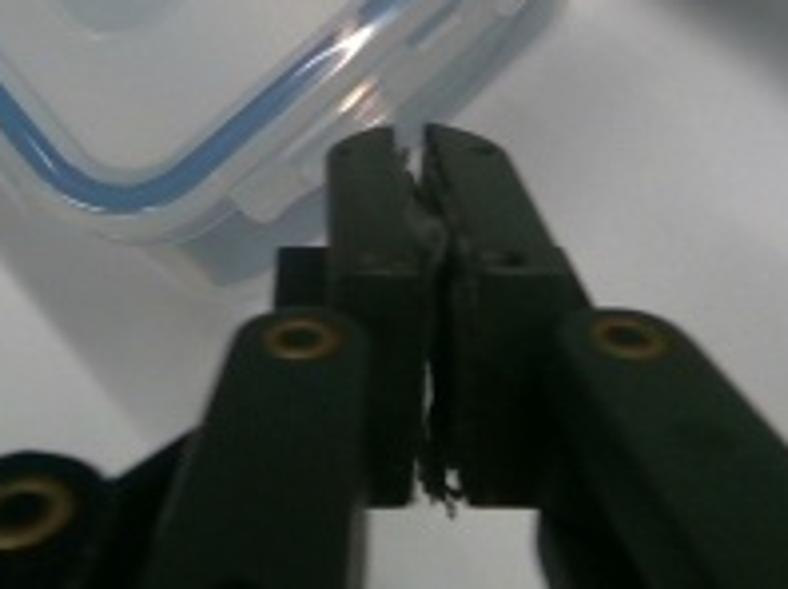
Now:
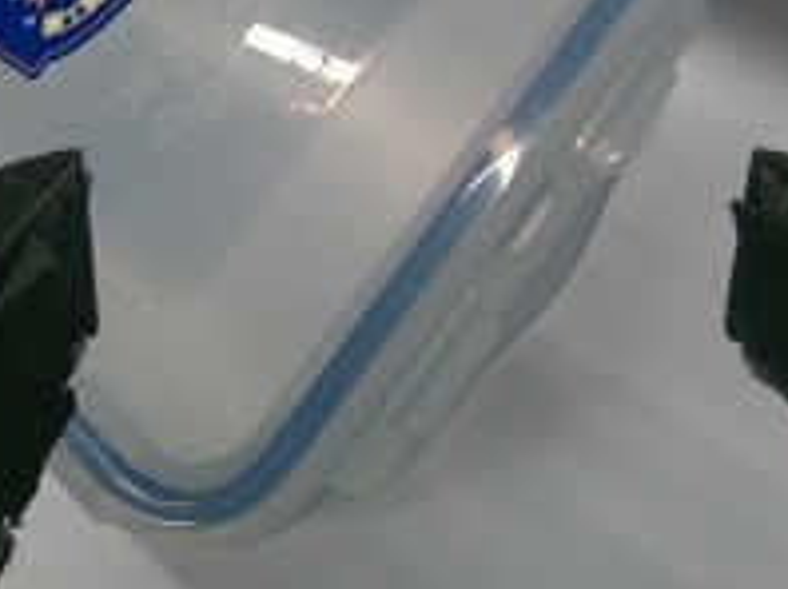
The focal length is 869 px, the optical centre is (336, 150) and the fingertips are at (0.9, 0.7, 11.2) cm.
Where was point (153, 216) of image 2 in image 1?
out of view
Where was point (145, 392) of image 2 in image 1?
[78, 105]
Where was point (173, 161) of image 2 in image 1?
out of view
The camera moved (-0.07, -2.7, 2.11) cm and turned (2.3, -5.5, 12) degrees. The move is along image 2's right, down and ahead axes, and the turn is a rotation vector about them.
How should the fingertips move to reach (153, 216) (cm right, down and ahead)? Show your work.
Same point in image 1: out of view, so can't triangulate
Depth ≈ 12.4 cm
Right of the camera = (x − centre x) × depth / focal length = (153 − 336) × 12.4 / 869 = -2.6 cm
Down from the camera = (y − centre y) × depth / focal length = (216 − 150) × 12.4 / 869 = 0.9 cm
Offset = (right, down, depth) − fingertips = (-2.6, 0.9, 12.4) − (0.9, 0.7, 11.2) = (-3.5, 0.2, 1.2) cm
Between the fingers? maybe
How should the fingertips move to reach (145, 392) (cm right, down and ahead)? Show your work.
Same point in image 1: (78, 105)
Lens distortion: small
With the camera's turn undone = (78, 105) rotated by (-2.3, 5.5, -12) degrees = (166, 185)
Shift in y = 185 − 392 = -207 px
Pixels from centre = 185 − 150 = 35 px
Depth = (focal length × move down − pixels from centre × move ahead) / shift = (869 × (-2.7) − 35 × 2.11) / (-207) = (-2346.3 − 73.85) / (-207) = -2420.15 / (-207) = 11.7 cm
Right of the camera = (x − centre x) × depth / focal length = (145 − 336) × 11.7 / 869 = -2.6 cm
Down from the camera = (y − centre y) × depth / focal length = (392 − 150) × 11.7 / 869 = 3.3 cm
Offset = (right, down, depth) − fingertips = (-2.6, 3.3, 11.7) − (0.9, 0.7, 11.2) = (-3.5, 2.6, 0.5) cm
Between the fingers? no
